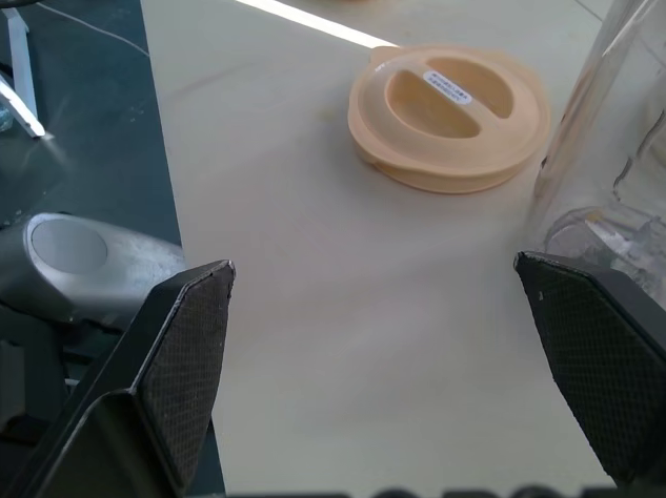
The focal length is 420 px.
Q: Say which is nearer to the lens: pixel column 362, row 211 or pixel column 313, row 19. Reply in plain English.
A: Between pixel column 362, row 211 and pixel column 313, row 19, the lens is nearest to pixel column 362, row 211.
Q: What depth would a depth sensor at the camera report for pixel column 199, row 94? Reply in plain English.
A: The camera sees pixel column 199, row 94 at a depth of 308 mm.
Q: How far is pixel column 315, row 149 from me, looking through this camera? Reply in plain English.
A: In camera coordinates, pixel column 315, row 149 has a depth of 270 mm.
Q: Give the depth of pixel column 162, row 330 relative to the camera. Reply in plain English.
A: Seen from the camera, pixel column 162, row 330 lies at a depth of 64 mm.
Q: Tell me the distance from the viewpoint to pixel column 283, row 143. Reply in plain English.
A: From where the picture was taken, pixel column 283, row 143 is about 275 mm away.
